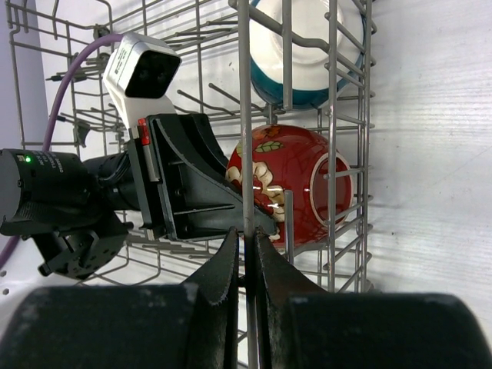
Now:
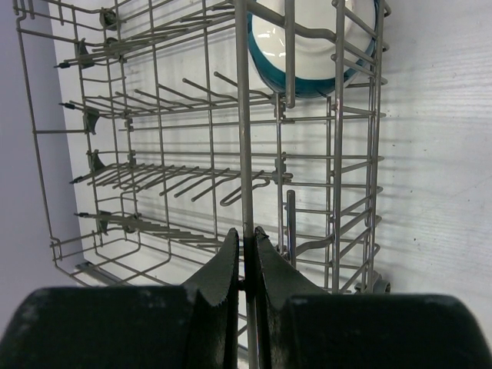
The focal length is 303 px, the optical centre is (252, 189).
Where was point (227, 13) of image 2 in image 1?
[220, 29]
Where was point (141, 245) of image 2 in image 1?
[129, 260]
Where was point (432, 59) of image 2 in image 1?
[412, 73]
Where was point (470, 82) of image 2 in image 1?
[447, 94]
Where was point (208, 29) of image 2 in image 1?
[202, 45]
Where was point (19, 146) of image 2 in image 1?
hidden
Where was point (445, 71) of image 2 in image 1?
[424, 84]
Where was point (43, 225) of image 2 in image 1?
hidden
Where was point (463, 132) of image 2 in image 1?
[442, 140]
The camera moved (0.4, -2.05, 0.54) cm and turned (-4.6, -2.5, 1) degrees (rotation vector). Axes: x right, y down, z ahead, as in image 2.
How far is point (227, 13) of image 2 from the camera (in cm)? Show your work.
Match in image 1: (220, 29)
Lens distortion: small
Without the rotation = (220, 29) rotated by (4.6, 2.5, -1) degrees = (229, -2)
Shift in y = -2 - 13 = -15 px
Pixels from centre = -2 - 189 = -191 px
Depth = (focal length × move down - pixels from centre × move ahead) / shift = (303 × (-2.05) - (-191) × 0.54) / (-15) = (-621.15 - (-103.14)) / (-15) = -518.01 / (-15) = 34.5 cm
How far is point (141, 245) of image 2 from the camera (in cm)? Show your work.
Match in image 1: (129, 260)
Lens distortion: small
Without the rotation = (129, 260) rotated by (4.6, 2.5, -1) degrees = (147, 236)
Shift in y = 236 - 245 = -9 px, too small to triangulate
Depth by eye ≈ 58.0 cm
